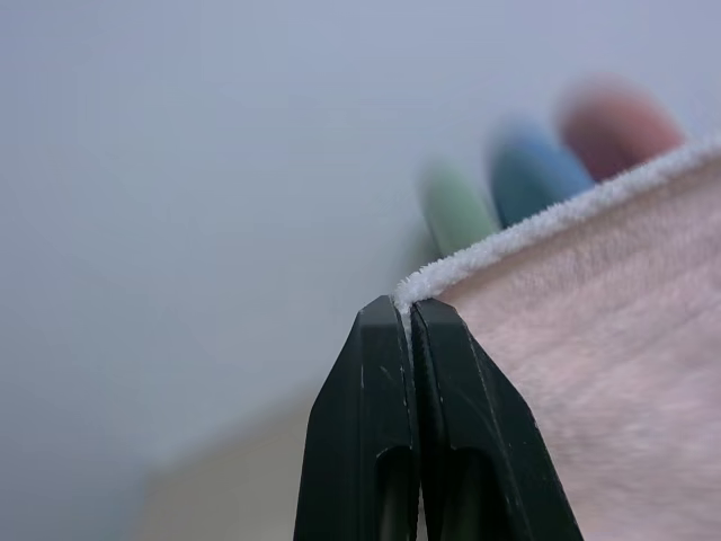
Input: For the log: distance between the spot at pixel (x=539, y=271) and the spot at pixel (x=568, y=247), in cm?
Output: 0.8 centimeters
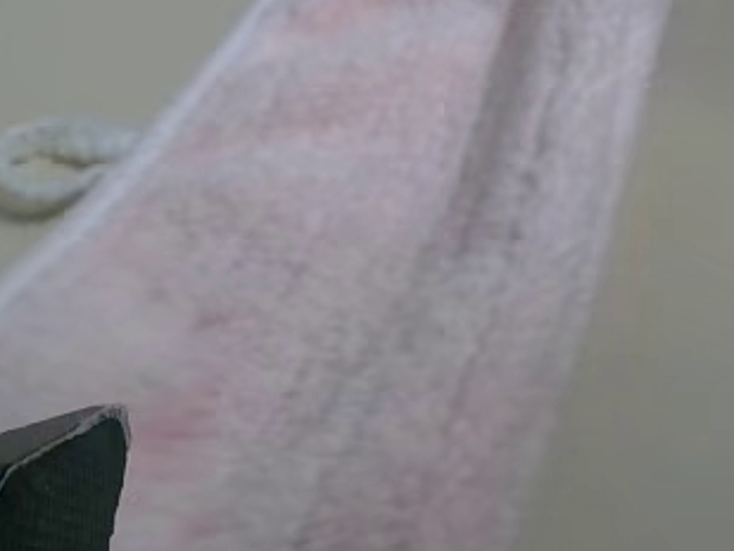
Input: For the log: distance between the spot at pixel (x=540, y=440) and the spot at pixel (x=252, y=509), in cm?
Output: 4.8 centimeters
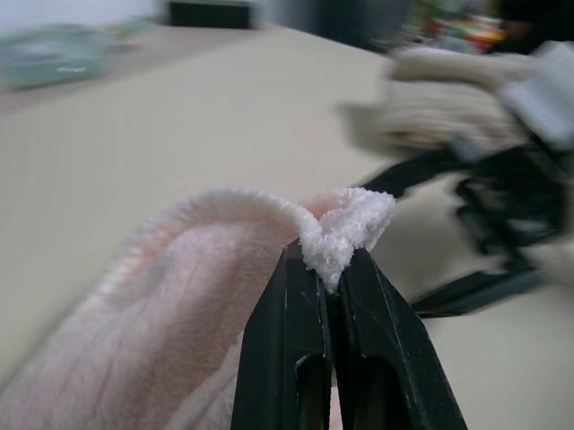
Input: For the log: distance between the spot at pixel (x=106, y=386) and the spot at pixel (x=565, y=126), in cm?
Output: 18.5 centimeters
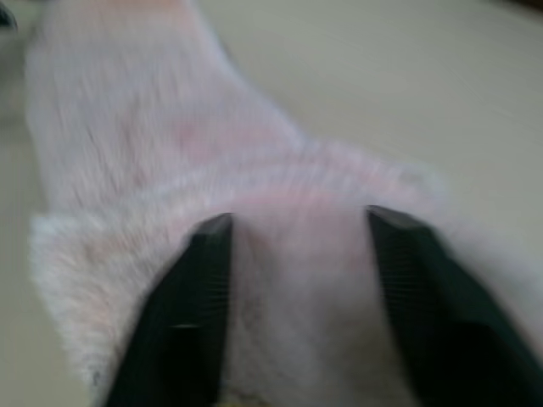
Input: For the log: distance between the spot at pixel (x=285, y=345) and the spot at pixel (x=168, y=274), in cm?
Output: 3.8 centimeters
